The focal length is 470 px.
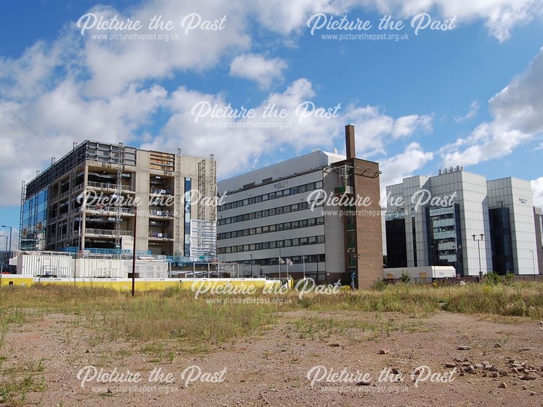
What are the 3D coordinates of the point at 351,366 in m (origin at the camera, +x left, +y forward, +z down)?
(-1.85, 10.90, 3.75)

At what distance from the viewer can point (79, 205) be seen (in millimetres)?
72296

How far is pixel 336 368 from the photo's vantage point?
10.7 m

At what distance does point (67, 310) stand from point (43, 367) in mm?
16226

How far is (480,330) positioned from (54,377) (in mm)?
12946

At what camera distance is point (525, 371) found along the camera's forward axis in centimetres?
963

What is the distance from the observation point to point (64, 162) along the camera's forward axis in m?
78.6

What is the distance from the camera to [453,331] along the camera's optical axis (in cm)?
1577

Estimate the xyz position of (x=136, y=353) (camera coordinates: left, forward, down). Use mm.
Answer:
(3691, 12888, 4122)

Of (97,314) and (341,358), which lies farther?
(97,314)

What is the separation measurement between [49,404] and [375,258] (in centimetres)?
7388

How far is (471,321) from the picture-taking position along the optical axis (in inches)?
723

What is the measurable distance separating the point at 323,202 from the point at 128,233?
105 feet

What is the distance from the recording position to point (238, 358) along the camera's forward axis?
12.3 metres

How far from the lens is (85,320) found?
21.0 m

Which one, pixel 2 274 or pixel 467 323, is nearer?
pixel 467 323

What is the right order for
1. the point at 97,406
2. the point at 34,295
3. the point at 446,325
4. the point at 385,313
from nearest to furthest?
the point at 97,406 → the point at 446,325 → the point at 385,313 → the point at 34,295

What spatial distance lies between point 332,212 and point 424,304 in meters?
54.9

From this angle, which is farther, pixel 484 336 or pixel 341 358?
pixel 484 336

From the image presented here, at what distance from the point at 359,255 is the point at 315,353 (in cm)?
6509

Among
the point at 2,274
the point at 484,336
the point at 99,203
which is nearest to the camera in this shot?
the point at 484,336

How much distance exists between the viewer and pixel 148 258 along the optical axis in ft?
220

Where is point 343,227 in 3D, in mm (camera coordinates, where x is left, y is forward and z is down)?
(-12009, 78675, 3998)
